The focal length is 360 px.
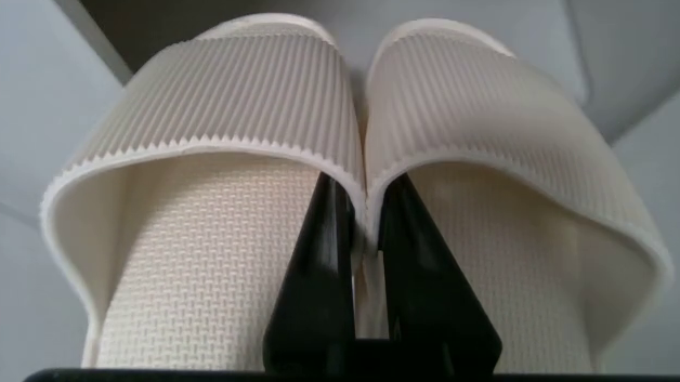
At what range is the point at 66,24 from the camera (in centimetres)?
13.8

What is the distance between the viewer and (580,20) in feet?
0.740

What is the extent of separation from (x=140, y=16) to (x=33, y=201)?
21.9cm

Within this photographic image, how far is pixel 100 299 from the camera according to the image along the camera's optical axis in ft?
0.373

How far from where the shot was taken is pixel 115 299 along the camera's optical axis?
0.379 ft

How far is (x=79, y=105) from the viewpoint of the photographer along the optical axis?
185 millimetres

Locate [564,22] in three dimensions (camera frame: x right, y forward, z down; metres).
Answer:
(0.152, 0.236, -0.115)

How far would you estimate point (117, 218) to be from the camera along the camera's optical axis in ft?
0.400

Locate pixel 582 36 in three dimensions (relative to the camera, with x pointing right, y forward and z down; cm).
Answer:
(16.0, 23.0, -10.2)

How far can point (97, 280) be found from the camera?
11.6 centimetres

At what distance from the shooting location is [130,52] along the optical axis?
0.270 m

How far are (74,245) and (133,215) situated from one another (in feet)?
0.064

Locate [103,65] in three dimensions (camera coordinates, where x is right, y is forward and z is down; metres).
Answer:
(-0.107, 0.156, -0.057)

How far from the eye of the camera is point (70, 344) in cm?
48.6
